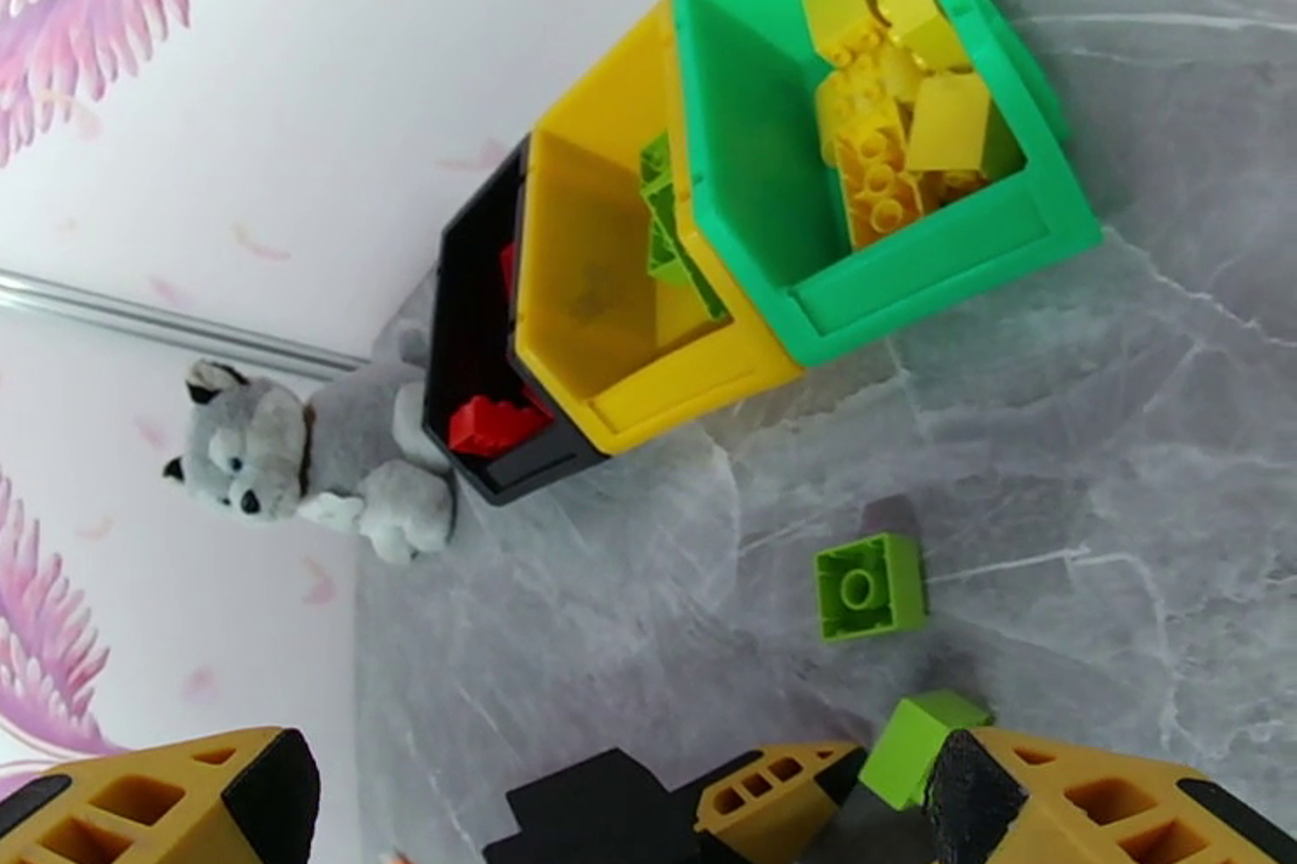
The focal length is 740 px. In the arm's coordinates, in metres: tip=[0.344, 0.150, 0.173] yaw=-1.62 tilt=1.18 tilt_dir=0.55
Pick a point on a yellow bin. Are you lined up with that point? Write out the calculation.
Yellow bin: at (625, 348)
Spot straight below the gripper: (1062, 696)
Offset right in the picture: about -0.179 m
Offset up in the picture: about 0.179 m
Picture right, in the arm's axes = (cos(yaw), sin(yaw)) = (cos(-1.62), sin(-1.62)) = (-0.049, -0.999)
Picture up, in the arm's axes = (-sin(yaw), cos(yaw)) = (0.999, -0.049)
Move = offset right * picture right + offset up * picture up = -0.179 * (-0.049, -0.999) + 0.179 * (0.999, -0.049) = (0.188, 0.170) m
Goal = tip + move = (0.344, 0.150) + (0.188, 0.170) = (0.532, 0.320) m
Length of the move = sqrt(0.188^2 + 0.170^2) = 0.253 m
Lined up (within 0.02 m)? 0.253 >= 0.02, so no
